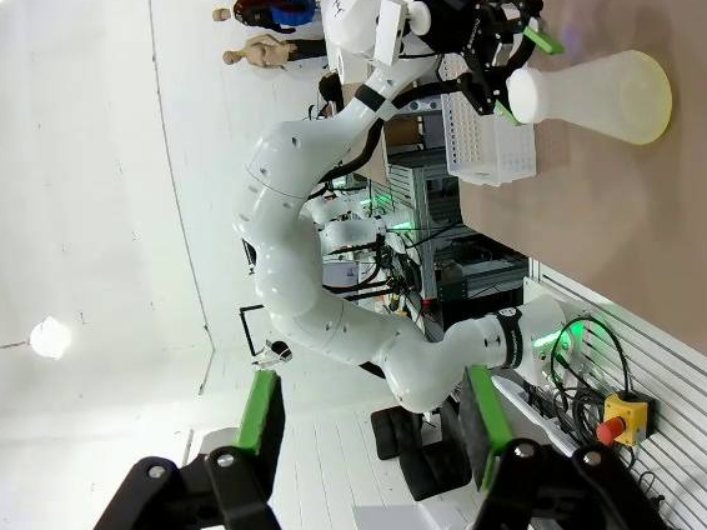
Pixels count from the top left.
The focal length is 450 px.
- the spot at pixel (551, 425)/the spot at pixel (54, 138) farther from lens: spot at pixel (54, 138)
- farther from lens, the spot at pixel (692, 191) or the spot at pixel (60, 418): spot at pixel (60, 418)
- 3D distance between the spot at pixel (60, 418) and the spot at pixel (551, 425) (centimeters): 437.1
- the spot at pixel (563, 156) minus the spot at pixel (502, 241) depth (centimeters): -24.1
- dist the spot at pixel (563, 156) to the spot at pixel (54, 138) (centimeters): 494.5
